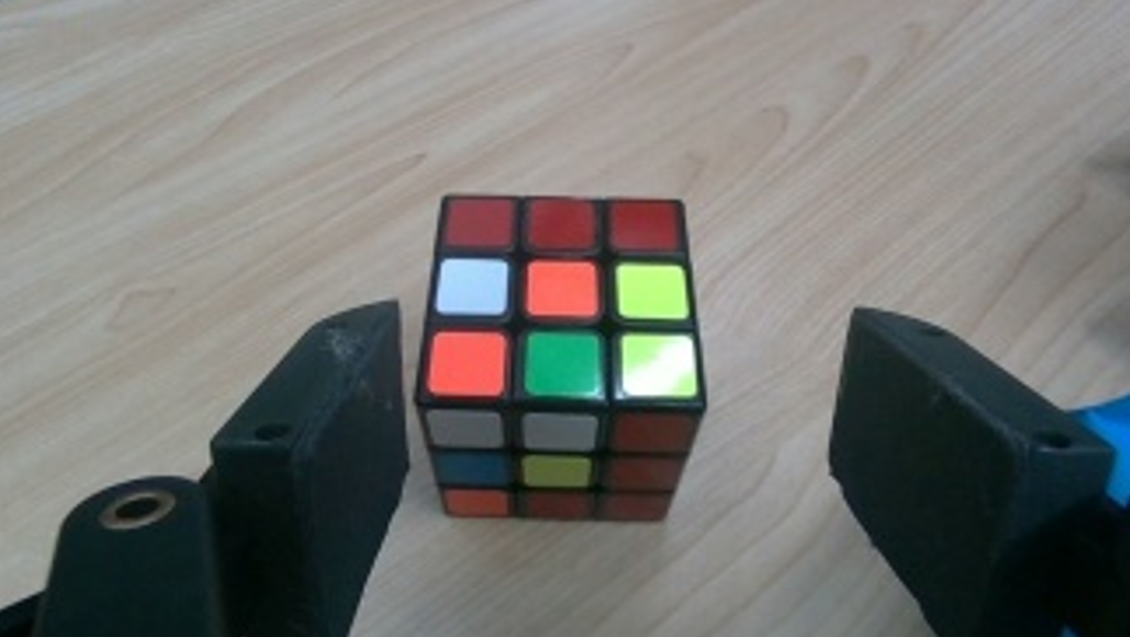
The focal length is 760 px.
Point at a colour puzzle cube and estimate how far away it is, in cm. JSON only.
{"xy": [561, 393], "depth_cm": 14.5}
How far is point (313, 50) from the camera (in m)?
0.296
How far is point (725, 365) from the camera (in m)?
0.215
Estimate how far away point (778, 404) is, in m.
0.208
